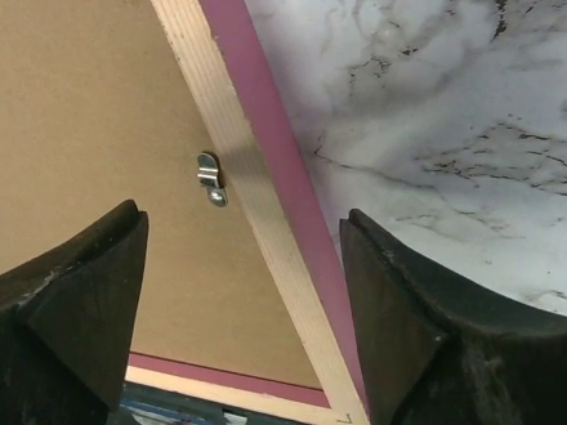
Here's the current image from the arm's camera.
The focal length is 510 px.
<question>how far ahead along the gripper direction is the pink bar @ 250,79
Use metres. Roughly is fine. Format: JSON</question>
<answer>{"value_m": 0.03}</answer>
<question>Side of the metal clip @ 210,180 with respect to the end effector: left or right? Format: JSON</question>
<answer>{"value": "left"}</answer>
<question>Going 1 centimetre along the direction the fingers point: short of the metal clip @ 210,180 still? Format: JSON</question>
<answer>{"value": true}</answer>
